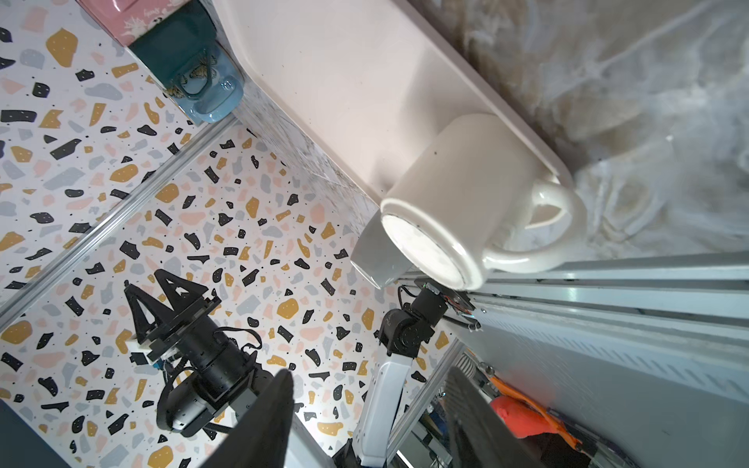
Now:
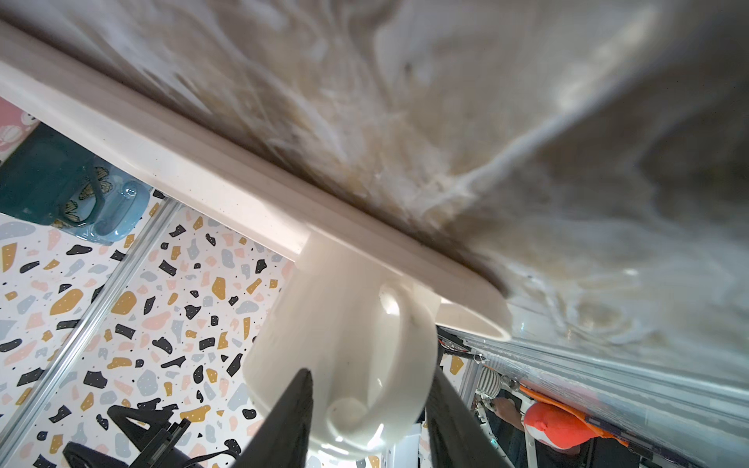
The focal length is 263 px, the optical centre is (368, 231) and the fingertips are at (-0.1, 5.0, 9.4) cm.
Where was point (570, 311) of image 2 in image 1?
[612, 198]
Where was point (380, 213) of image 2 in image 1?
[514, 104]
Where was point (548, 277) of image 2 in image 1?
[613, 157]
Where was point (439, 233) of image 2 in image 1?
[552, 121]
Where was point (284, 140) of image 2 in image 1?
[485, 33]
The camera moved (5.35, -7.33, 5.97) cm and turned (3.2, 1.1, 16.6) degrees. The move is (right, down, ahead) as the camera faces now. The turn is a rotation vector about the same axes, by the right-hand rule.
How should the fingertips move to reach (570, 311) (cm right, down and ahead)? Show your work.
In image 1: (612, 198)
Lens distortion: small
Without the rotation = (612, 198) rotated by (-3.2, -1.1, -16.6) degrees = (583, 148)
Disparity in y = 148 - 311 = -163 px
Pixels from centre = 148 - 231 = -83 px
Depth = (focal length * move down - pixels from centre * move ahead) / disparity = (263 * (-7.33) - (-83) * 5.97) / (-163) = (-1927.79 - (-495.51)) / (-163) = -1432.28 / (-163) = 8.8 cm
Right of the camera ≈ 6.8 cm
Down from the camera ≈ 2.5 cm
Offset = (right, down, depth) - fingertips = (6.8, 2.5, 8.8) - (-0.1, 5.0, 9.4) = (6.9, -2.5, -0.6) cm
Would the fingertips close on that exact spot? no
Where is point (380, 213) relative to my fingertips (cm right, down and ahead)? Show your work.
In image 1: (514, 104)
Lens distortion: small, but non-square pixels can throw off triangulation
Depth ≈ 9.2 cm
Right of the camera = (x - centre x) * depth / focal length = (380 - 368) * 9.2 / 263 = 0.4 cm
Down from the camera = (y - centre y) * depth / focal length = (213 - 231) * 9.2 / 263 = -0.6 cm
Offset = (right, down, depth) - fingertips = (0.4, -0.6, 9.2) - (-0.1, 5.0, 9.4) = (0.5, -5.6, -0.2) cm
Would the fingertips close on that exact spot? no
